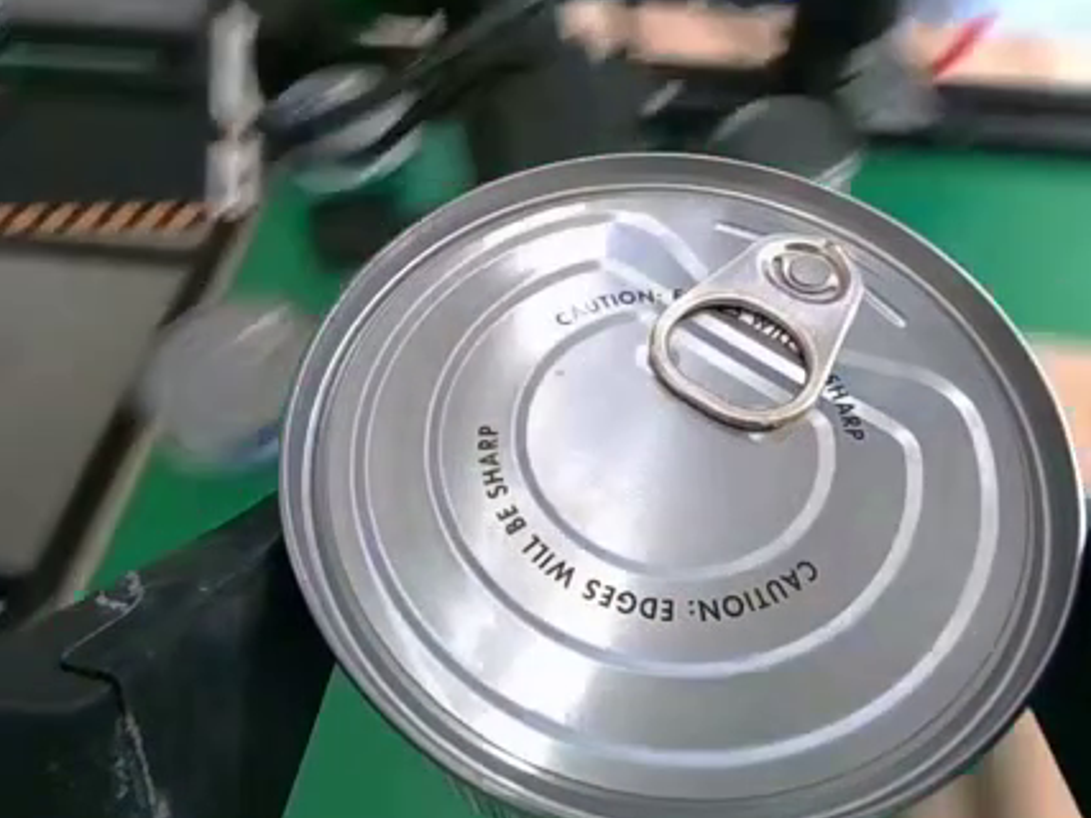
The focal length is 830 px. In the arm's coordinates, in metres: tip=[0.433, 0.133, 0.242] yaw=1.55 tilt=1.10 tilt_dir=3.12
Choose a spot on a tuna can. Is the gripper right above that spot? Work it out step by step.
Tuna can: pixel (683, 489)
Where the gripper would land: (684, 519)
Error right in the image ≈ -0.003 m
Error up in the image ≈ -0.011 m, after correcting for the viewing angle (in raw pixels, the point is above the landing spot)
Image right, in the arm's axes = (cos(yaw), sin(yaw)) = (cos(1.55), sin(1.55)) = (0.021, 1.000)
Image up, in the arm's axes = (-sin(yaw), cos(yaw)) = (-1.000, 0.021)
Move = error right · image right + error up · image up = -0.003 · (0.021, 1.000) + (-0.011) · (-1.000, 0.021) = (0.011, -0.003) m
Goal = tip + move = (0.433, 0.133) + (0.011, -0.003) = (0.444, 0.130) m
Distance to move = √(0.011² + (-0.003)²) = 0.011 m
Lined up (within 0.02 m)? 0.011 < 0.02, so yes
